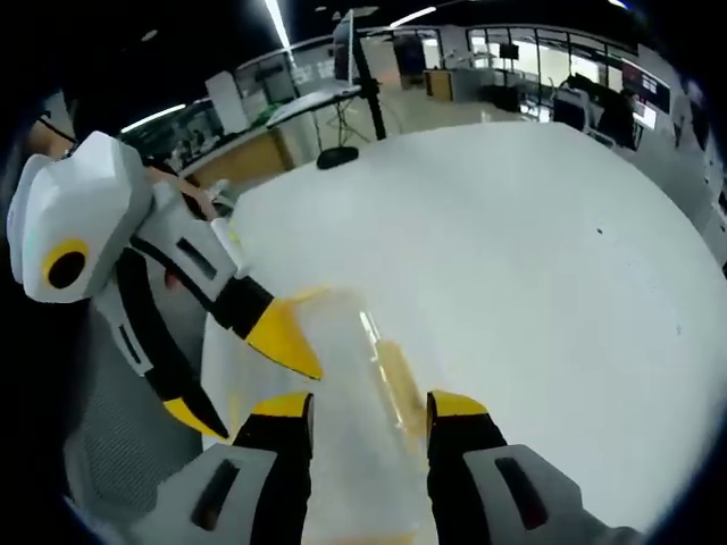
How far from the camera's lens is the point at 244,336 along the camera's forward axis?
0.109m

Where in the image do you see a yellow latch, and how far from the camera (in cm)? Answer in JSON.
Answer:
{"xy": [398, 380], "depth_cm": 19.2}

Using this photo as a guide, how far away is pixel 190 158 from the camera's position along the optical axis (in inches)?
67.49

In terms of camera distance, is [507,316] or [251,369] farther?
[251,369]

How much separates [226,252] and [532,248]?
1.005 ft

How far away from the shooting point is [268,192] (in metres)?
0.487

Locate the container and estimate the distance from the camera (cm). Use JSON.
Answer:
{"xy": [341, 375], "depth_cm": 20.6}

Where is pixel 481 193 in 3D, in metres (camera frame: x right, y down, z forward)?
(0.176, -0.134, 0.328)

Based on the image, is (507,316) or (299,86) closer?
(507,316)

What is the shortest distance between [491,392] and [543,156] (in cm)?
53.2

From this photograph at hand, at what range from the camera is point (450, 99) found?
139.67 inches

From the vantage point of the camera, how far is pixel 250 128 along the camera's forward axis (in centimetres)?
154.5

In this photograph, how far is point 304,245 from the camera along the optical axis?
1.083 ft

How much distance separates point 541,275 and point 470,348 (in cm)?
12.5

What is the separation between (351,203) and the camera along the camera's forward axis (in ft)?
1.219

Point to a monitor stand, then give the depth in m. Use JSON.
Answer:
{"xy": [375, 107], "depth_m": 0.668}

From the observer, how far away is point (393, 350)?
0.691 feet

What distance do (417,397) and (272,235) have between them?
12.69 inches

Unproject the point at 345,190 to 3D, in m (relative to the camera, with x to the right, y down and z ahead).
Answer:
(-0.038, -0.159, 0.406)

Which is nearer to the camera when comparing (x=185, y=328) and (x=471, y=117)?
(x=185, y=328)
